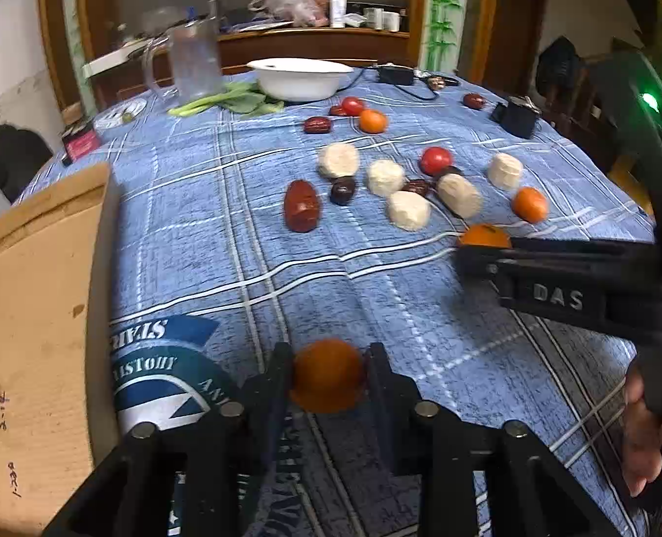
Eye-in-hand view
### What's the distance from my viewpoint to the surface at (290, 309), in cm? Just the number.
16.1

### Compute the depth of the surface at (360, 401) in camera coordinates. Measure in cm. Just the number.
12.7

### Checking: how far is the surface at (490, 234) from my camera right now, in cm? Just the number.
16.8

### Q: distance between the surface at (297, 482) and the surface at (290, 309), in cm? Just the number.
9.0

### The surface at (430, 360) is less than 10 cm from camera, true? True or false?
False.

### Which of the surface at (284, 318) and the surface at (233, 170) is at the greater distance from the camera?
surface at (233, 170)

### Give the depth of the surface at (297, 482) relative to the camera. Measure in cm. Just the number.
10.3

